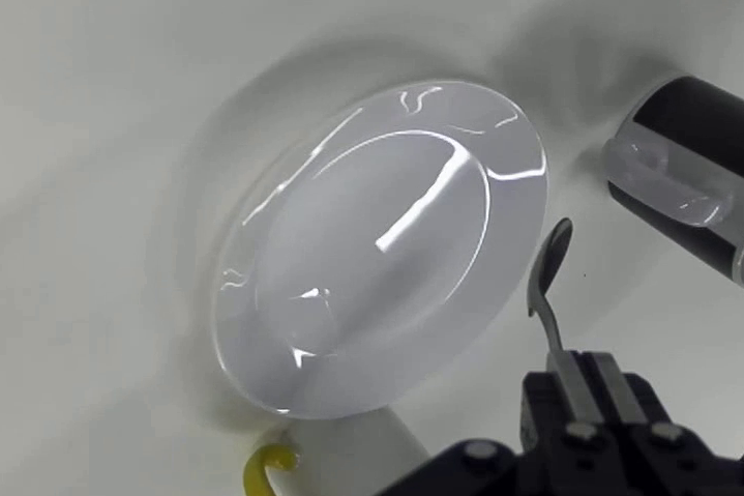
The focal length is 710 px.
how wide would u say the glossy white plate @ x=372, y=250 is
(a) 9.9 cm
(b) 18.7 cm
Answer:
(b)
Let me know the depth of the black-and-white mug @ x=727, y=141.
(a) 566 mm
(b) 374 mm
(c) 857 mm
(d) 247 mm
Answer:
(b)
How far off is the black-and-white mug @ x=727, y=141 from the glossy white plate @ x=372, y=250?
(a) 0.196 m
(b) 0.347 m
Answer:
(a)
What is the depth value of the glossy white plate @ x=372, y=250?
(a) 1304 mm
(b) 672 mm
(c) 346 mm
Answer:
(c)
